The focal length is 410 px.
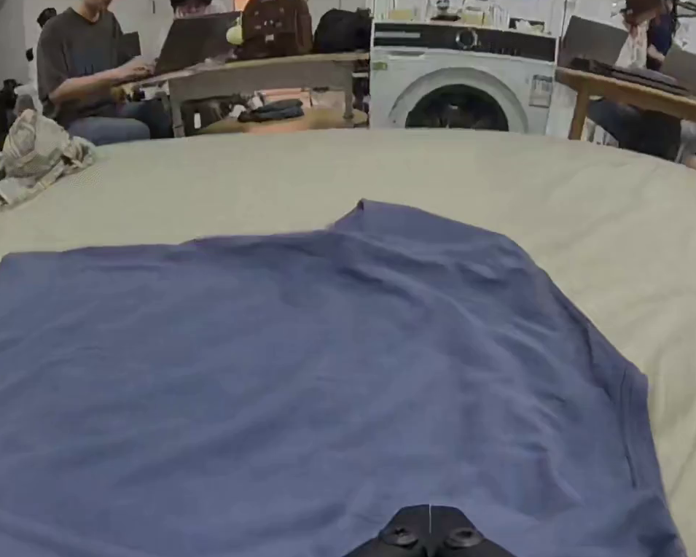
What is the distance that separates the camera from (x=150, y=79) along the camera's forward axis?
132.7 centimetres

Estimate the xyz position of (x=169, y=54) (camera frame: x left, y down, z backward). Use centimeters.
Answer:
(67.4, -81.3, -131.3)

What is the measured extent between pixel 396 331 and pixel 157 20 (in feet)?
21.37

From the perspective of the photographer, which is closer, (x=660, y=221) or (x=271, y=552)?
(x=271, y=552)

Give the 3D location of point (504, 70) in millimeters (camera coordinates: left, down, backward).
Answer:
(-456, -666, -1138)

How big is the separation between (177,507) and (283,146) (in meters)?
0.74

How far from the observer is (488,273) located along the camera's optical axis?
1.105ft

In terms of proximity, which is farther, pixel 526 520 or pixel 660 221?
pixel 660 221

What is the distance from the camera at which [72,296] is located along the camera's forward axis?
0.37 m

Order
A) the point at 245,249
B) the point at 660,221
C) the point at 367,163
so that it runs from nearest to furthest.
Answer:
the point at 245,249 → the point at 660,221 → the point at 367,163

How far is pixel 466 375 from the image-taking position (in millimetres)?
252

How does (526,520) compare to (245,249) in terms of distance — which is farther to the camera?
(245,249)

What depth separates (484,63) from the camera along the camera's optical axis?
1140mm

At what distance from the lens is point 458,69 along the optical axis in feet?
3.84

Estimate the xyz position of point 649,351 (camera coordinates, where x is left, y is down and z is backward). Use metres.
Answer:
(-0.232, 0.052, -0.258)

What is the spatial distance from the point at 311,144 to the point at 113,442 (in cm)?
69.4

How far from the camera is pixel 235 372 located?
0.27 metres

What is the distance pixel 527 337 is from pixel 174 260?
0.33 m

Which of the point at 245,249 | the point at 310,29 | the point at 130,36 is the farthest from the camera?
the point at 130,36

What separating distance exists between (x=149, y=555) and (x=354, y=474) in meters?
0.12

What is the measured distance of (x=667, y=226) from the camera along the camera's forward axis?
0.45m

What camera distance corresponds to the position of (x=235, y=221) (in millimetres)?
492

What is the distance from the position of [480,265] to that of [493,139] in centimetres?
60.8
